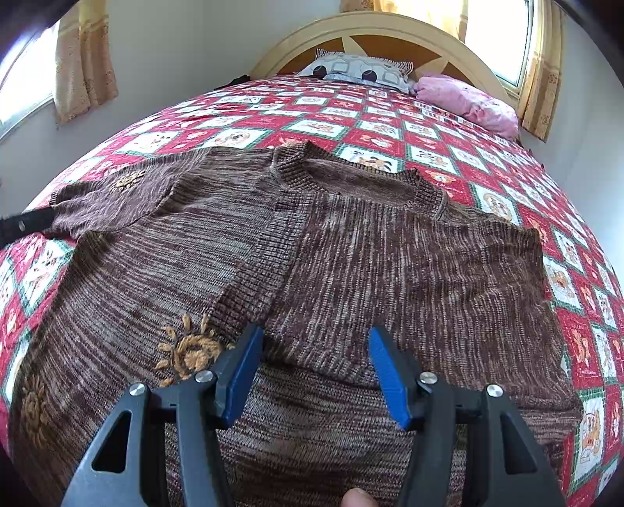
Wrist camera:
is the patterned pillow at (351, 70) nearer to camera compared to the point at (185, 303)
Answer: no
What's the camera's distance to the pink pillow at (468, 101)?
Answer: ~729 mm
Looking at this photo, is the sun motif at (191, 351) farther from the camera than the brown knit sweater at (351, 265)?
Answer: no
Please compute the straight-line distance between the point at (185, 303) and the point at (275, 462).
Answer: ~99 mm
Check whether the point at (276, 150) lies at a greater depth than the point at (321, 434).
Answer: yes
